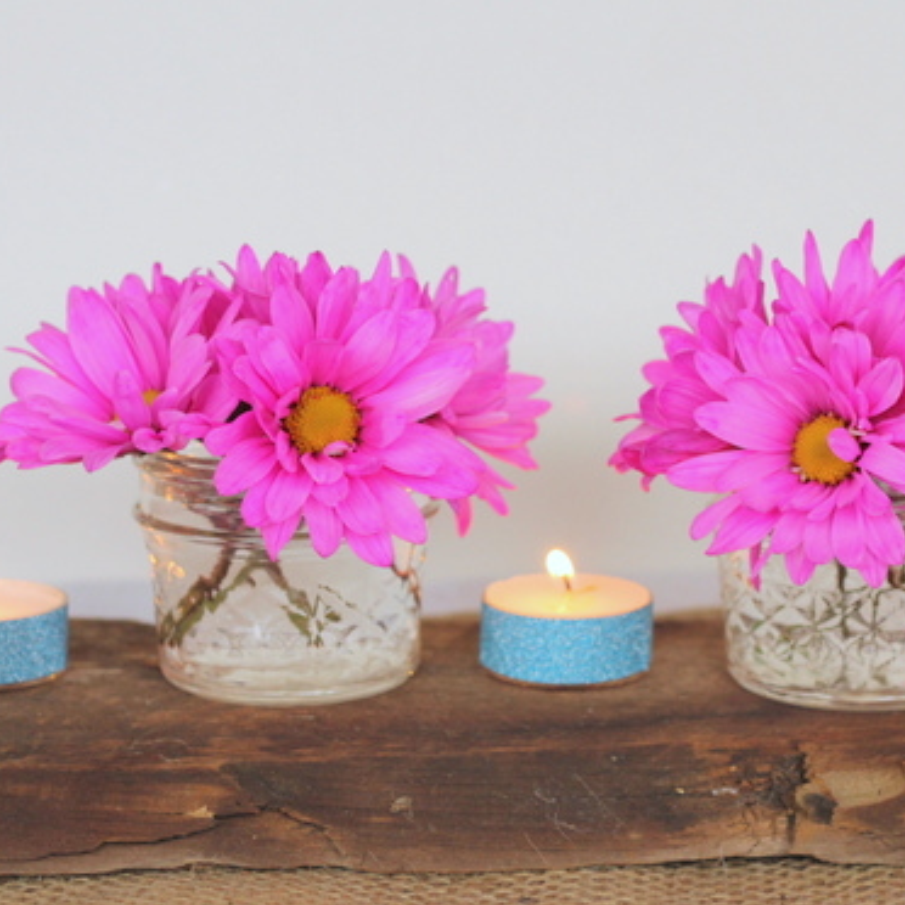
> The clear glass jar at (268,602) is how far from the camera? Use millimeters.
599 mm
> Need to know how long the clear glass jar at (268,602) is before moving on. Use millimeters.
72 mm
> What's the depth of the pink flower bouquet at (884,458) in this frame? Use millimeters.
549 mm
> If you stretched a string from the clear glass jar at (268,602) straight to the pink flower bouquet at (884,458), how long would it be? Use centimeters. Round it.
14 cm
